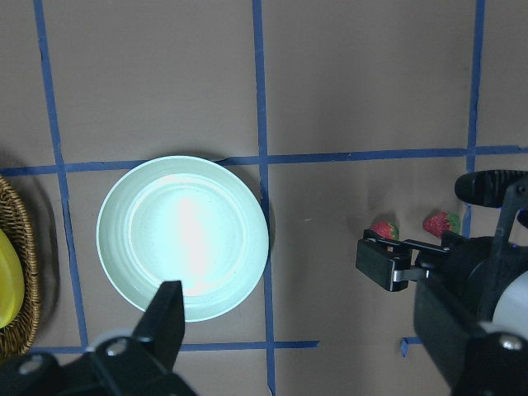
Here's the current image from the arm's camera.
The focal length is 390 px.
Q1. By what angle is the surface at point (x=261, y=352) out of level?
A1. 0°

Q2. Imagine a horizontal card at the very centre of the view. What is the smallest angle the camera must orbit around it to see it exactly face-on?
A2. 11°

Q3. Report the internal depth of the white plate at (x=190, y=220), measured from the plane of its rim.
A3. 0.019 metres

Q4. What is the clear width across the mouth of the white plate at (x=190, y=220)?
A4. 0.184 metres

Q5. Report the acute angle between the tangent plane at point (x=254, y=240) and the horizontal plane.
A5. 27°

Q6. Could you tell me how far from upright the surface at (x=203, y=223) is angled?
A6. 89°

